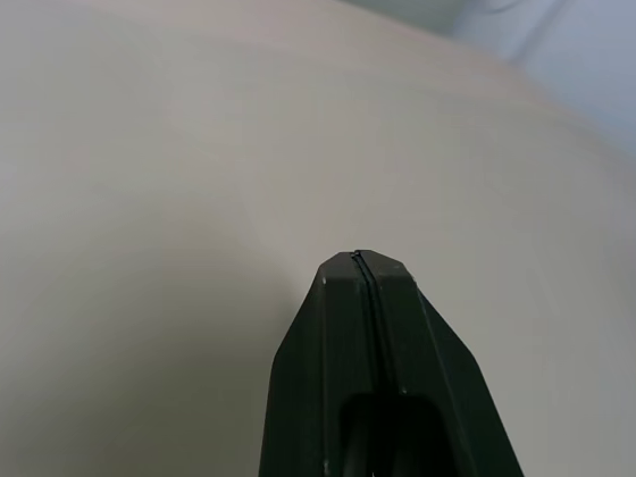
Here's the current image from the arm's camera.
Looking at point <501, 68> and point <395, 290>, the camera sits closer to point <395, 290>.
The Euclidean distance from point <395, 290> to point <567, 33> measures 38 inches.
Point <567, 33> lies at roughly 33 inches from the camera.
